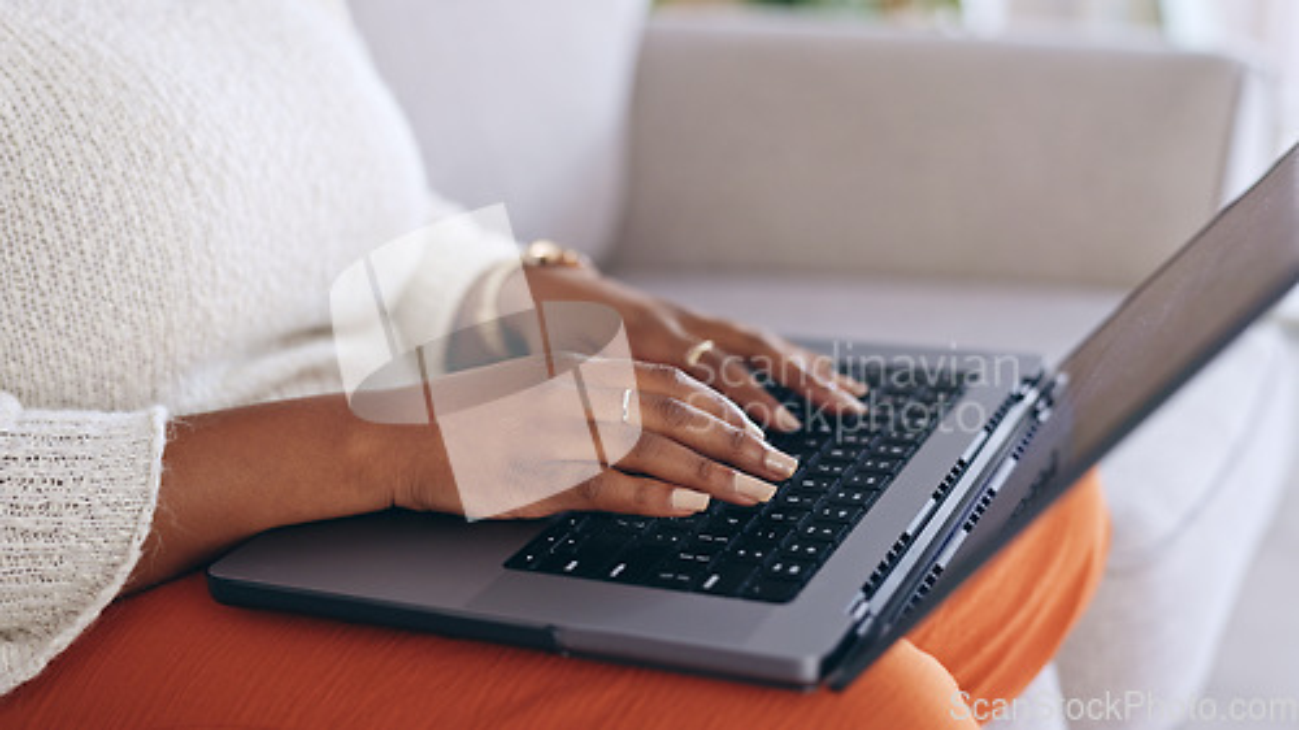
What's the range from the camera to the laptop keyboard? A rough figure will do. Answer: Seen from the camera, the laptop keyboard lies at a depth of 879 mm.
